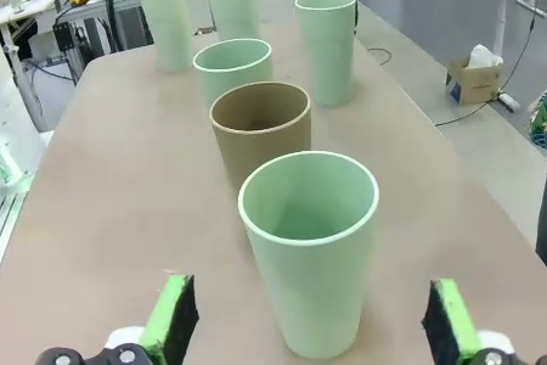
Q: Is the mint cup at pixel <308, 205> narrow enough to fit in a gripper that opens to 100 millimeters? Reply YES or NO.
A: YES.
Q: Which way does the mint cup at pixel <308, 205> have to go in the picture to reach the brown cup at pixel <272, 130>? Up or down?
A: up
